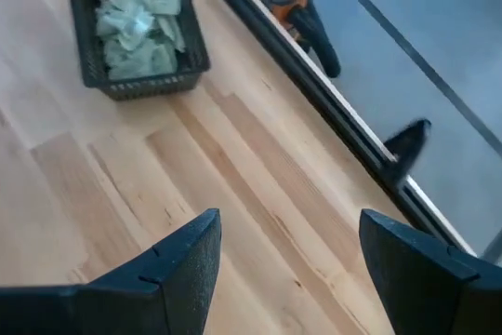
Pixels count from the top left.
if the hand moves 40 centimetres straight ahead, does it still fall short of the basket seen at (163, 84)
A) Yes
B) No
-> B)
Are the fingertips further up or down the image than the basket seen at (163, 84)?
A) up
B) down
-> B)
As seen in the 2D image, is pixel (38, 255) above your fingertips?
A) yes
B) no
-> B)
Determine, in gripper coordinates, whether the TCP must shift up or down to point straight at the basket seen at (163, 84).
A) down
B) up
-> B)
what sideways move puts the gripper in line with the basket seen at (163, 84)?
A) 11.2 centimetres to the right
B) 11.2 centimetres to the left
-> B)
